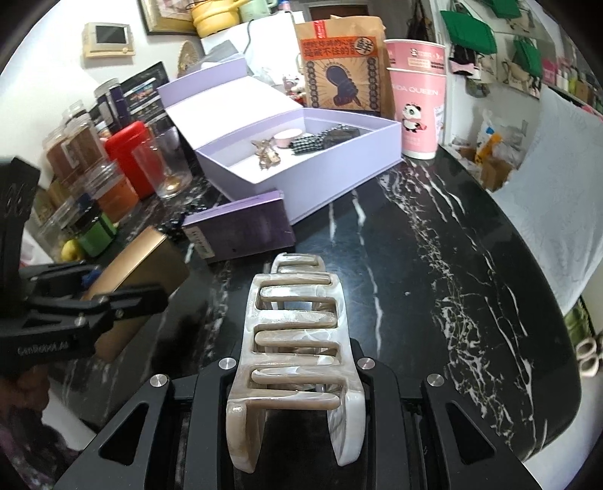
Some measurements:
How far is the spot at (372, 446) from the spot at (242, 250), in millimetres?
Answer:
~190 millimetres
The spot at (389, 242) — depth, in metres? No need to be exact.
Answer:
Depth: 0.19 metres.
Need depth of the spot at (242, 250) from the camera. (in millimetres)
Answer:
The depth is 211 millimetres.
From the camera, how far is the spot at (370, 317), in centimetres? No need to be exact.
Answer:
Somewhere near 15 centimetres.
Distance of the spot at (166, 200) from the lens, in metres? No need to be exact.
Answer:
Somewhere near 0.36 metres.
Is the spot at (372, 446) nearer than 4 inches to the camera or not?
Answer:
Yep
